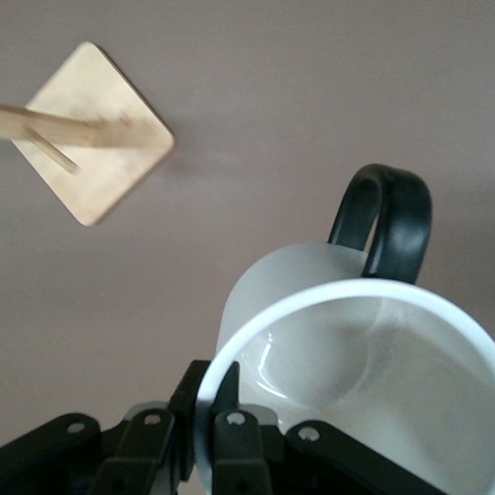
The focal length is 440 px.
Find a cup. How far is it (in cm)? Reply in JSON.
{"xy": [336, 338], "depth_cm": 19.0}
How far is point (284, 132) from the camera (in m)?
0.49
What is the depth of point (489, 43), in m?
0.44
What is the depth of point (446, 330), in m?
0.15
